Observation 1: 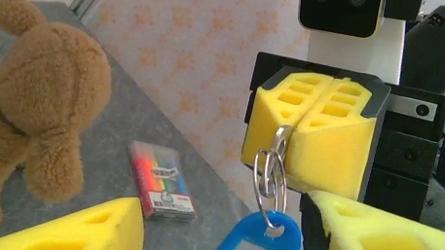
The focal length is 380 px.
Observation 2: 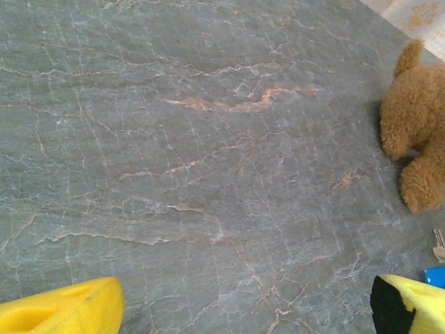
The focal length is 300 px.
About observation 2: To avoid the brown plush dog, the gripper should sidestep left.
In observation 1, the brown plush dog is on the left.
